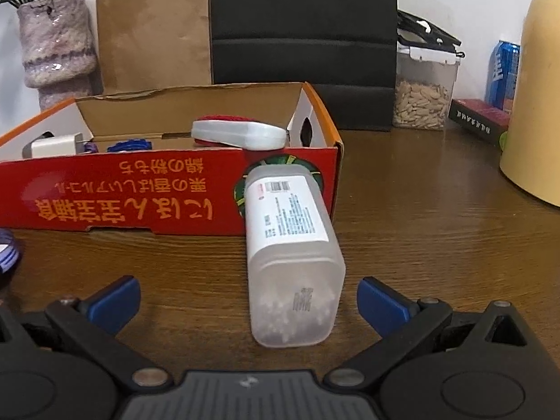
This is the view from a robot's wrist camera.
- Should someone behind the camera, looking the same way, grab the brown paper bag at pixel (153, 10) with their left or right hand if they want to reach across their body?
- Right
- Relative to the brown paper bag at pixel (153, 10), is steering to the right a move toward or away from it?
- Away from
